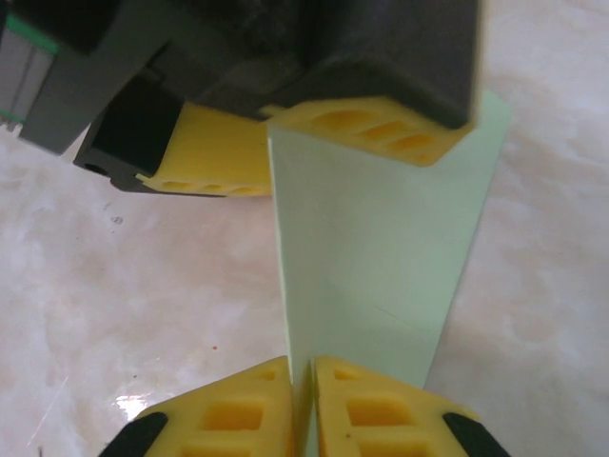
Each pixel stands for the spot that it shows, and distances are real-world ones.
Give me the direct distance from the point at (359,387) to the point at (394,189).
8.4 cm
The point at (30,204) and the point at (556,229): which is further from the camera?
the point at (30,204)
distance camera the point at (359,387)
7.3 cm
What is the distance between the camera and the point at (31,279)?
15.7 cm
